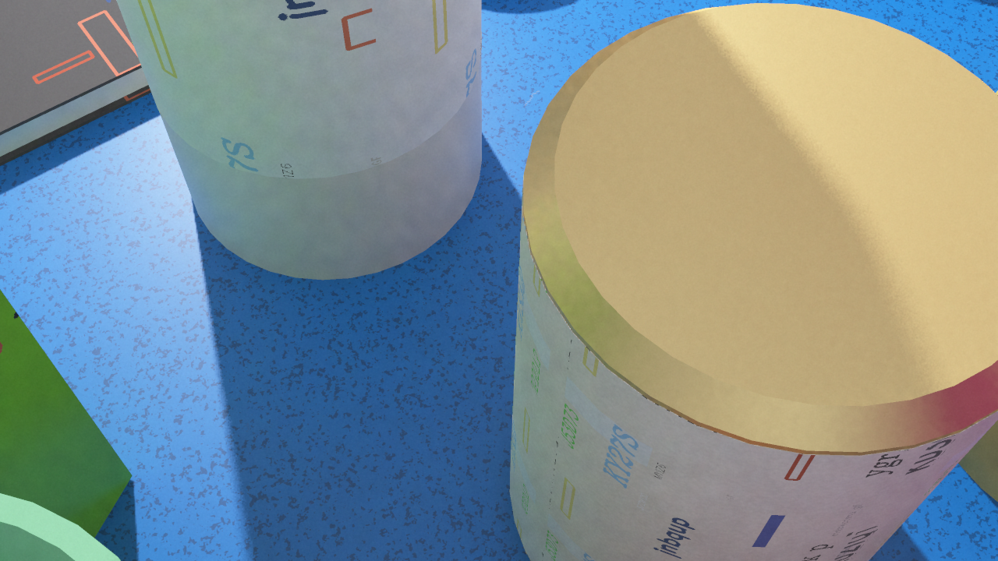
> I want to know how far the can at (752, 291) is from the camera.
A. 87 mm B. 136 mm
B
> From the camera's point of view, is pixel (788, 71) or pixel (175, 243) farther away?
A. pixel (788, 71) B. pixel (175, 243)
B
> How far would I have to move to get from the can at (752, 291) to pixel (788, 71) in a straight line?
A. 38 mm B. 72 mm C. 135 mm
A
